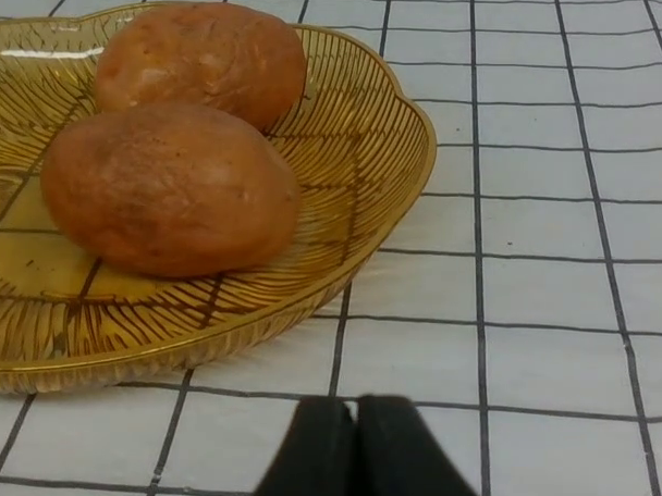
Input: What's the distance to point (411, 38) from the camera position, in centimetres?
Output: Along the camera's viewing axis, point (411, 38) is 53.3 cm out.
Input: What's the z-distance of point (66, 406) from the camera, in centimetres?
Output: Point (66, 406) appears at a camera distance of 31.7 cm.
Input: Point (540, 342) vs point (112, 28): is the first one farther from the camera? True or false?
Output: False
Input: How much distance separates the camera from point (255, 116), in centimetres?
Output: The scene depth at point (255, 116) is 41.5 cm.
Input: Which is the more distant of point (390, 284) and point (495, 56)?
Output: Of point (390, 284) and point (495, 56), the camera is farther from point (495, 56).
